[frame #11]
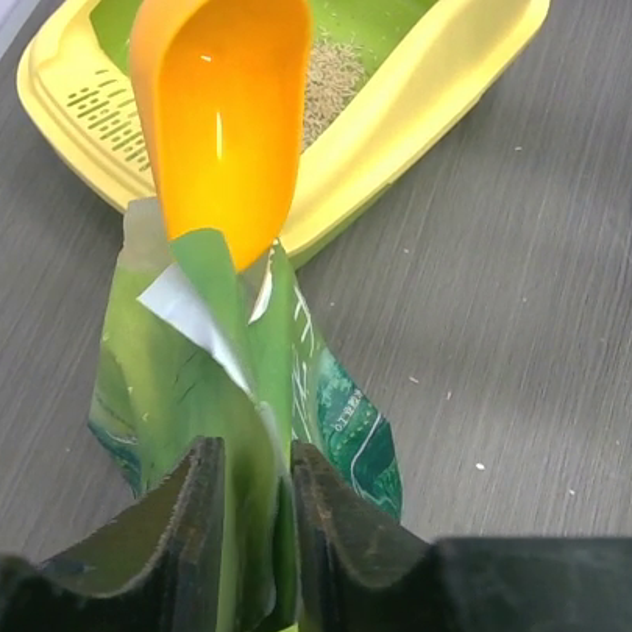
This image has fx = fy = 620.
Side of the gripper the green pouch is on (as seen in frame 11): left
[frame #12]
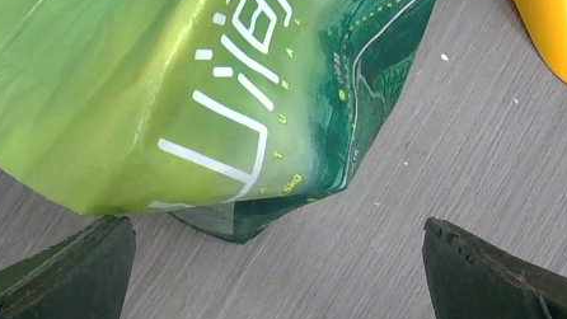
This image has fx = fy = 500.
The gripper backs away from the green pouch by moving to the right.
